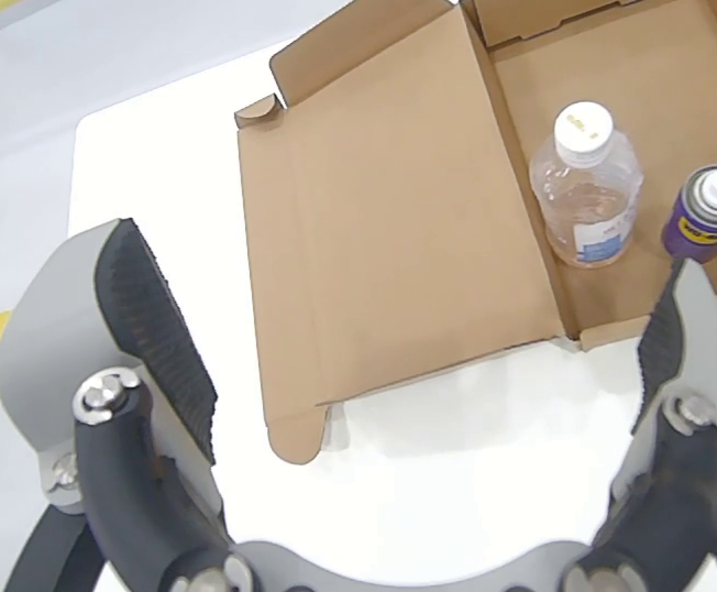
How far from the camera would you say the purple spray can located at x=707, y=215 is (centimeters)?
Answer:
That's 29.6 cm.
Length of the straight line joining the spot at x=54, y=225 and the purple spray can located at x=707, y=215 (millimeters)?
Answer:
It's about 1998 mm.
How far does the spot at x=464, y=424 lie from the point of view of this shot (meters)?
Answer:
0.432 m.
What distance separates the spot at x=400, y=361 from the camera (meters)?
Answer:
Estimated at 0.421 m.
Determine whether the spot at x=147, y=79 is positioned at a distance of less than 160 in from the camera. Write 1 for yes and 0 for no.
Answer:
1
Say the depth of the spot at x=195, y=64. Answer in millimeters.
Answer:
Somewhere near 1797 mm.
